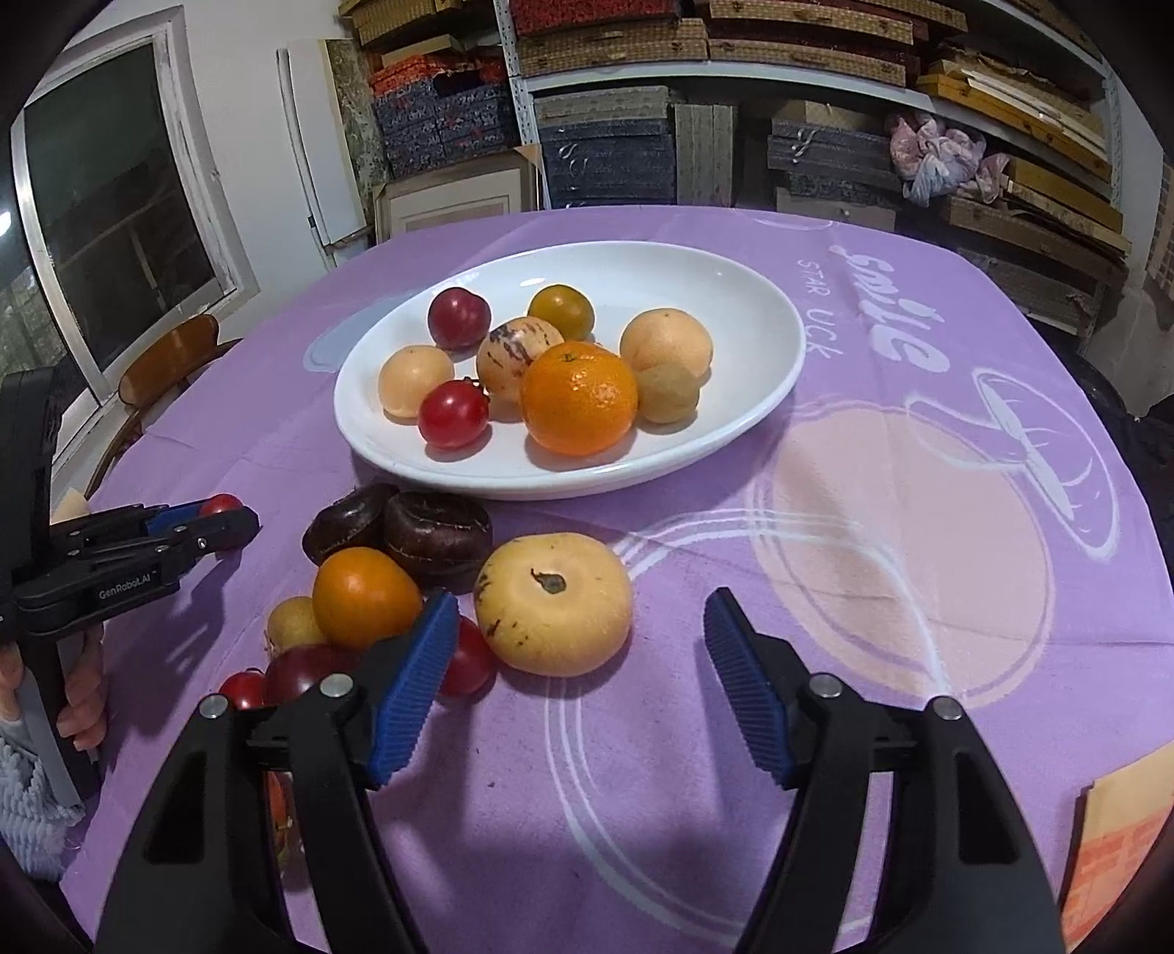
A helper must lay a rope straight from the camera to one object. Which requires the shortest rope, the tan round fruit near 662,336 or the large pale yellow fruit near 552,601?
the large pale yellow fruit
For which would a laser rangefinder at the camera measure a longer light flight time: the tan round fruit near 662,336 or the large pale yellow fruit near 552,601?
the tan round fruit
